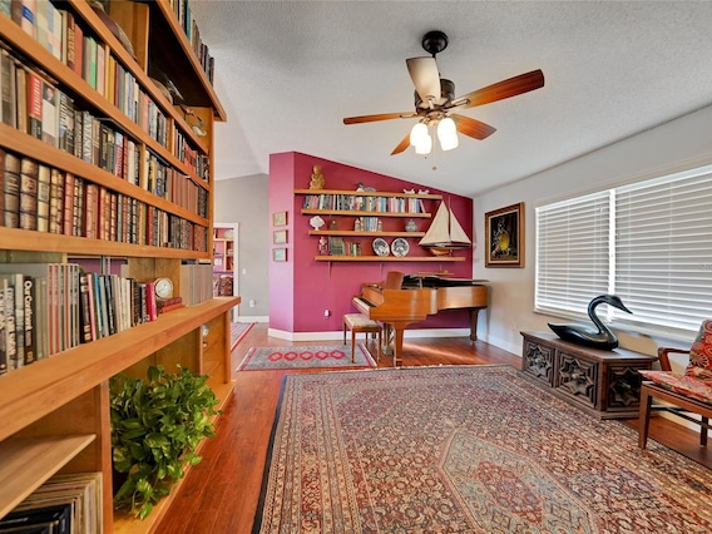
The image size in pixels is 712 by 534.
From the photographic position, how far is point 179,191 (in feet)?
5.65

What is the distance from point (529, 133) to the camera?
8.96 ft

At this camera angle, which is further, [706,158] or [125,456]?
[706,158]

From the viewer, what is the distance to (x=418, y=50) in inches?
79.2

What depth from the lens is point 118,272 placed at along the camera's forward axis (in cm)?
179

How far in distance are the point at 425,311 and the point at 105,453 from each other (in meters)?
2.81

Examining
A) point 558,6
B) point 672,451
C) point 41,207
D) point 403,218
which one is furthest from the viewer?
point 403,218

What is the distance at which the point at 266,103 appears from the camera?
2923 mm

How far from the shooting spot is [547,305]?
347 cm

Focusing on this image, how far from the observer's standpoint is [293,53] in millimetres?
2142

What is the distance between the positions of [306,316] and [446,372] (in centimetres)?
212

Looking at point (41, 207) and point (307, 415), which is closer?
point (41, 207)

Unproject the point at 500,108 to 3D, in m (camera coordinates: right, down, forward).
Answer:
(1.15, -1.27, 2.44)

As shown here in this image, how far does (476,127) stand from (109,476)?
2.60 metres

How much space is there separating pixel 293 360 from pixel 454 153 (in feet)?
9.78

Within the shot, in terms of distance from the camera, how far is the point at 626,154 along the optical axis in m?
2.60

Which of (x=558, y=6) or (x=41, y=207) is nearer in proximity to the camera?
(x=41, y=207)

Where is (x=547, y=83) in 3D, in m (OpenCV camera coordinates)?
(1.31, -1.27, 2.11)

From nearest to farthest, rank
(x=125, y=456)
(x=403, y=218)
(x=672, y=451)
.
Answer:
(x=125, y=456) < (x=672, y=451) < (x=403, y=218)

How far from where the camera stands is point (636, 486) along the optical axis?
157 cm

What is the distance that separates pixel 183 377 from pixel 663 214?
3483 mm

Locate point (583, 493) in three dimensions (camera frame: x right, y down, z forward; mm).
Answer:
(1114, 1116, 1515)

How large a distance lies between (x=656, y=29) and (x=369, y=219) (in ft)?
10.3
